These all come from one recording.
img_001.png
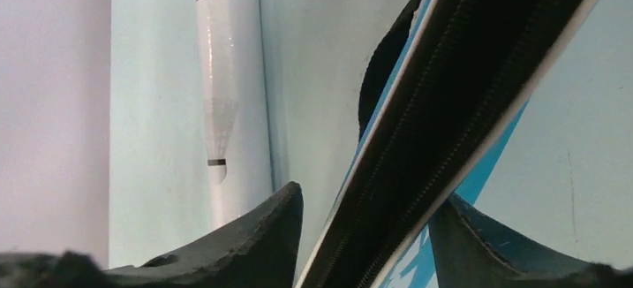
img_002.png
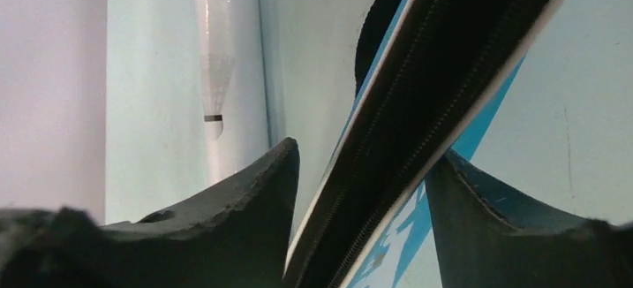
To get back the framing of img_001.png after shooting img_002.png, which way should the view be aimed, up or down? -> up
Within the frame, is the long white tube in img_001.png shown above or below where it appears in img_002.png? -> below
